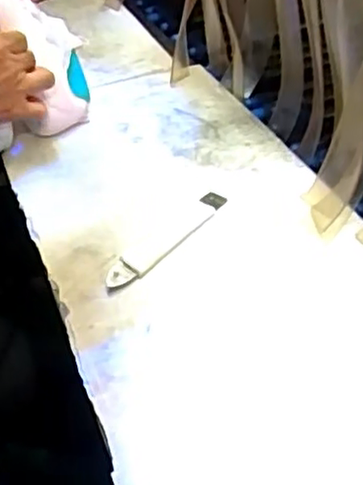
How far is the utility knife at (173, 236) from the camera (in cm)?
59.3
